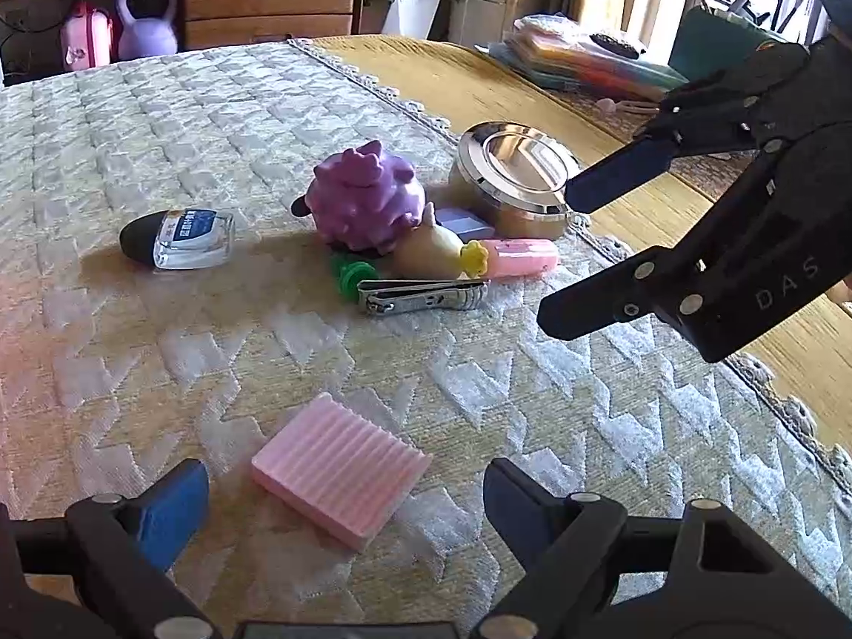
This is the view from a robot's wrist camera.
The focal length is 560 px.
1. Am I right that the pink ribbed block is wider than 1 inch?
yes
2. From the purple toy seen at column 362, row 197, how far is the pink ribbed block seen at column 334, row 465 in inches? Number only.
4.4
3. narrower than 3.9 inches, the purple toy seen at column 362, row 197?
yes
